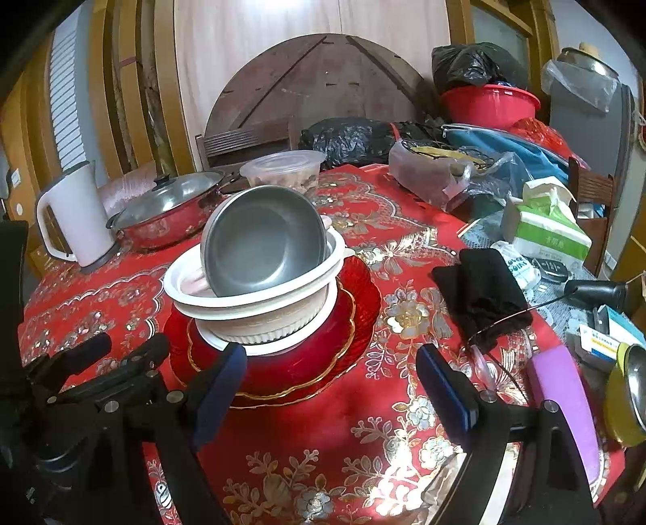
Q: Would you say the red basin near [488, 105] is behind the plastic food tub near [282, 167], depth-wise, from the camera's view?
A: Yes.
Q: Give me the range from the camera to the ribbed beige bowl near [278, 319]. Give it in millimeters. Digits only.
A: 162
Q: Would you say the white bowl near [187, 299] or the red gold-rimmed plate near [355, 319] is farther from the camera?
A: red gold-rimmed plate
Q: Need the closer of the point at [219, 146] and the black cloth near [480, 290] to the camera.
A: black cloth near [480, 290]
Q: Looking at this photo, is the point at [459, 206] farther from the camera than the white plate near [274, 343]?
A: Yes.
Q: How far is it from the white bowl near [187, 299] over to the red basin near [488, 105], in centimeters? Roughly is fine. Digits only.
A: 105
